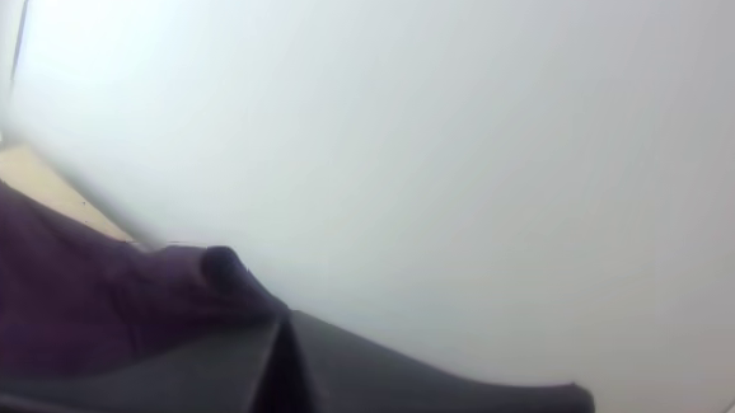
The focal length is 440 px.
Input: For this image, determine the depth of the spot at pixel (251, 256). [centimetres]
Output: Depth: 74.8 cm.
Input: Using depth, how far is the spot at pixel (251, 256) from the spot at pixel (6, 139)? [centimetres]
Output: Looks like 95.9 cm.
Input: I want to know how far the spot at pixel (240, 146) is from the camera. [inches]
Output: Somewhere near 27.6 in.
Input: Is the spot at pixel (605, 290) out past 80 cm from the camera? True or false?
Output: False
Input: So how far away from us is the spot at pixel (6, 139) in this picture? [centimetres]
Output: Looks like 98.5 cm.
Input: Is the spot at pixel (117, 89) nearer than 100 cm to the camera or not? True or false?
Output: True
